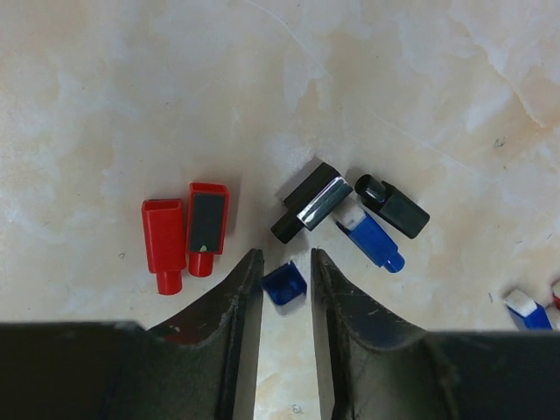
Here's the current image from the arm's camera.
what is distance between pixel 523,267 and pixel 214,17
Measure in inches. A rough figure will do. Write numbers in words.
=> seven inches
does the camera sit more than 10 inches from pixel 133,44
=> no
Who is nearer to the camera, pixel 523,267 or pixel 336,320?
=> pixel 336,320
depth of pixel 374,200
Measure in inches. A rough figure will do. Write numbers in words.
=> six inches
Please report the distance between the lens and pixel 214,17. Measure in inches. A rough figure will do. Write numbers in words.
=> five inches
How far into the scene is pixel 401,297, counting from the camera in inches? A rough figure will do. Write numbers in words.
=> seven inches
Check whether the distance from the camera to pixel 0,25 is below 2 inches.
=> no
